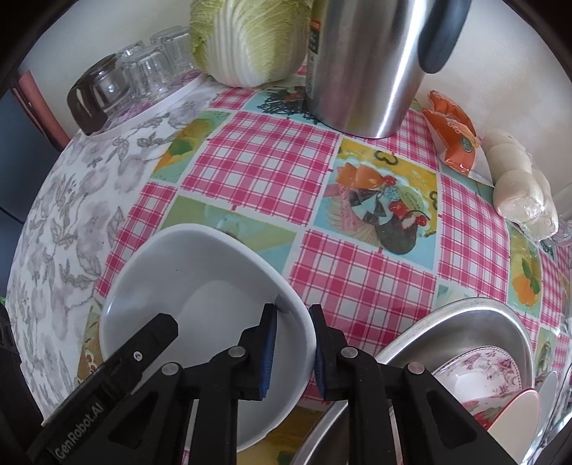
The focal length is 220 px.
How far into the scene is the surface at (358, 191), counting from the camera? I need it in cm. 18.2
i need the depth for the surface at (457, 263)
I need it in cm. 16.4
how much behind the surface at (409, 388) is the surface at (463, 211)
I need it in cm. 12.3
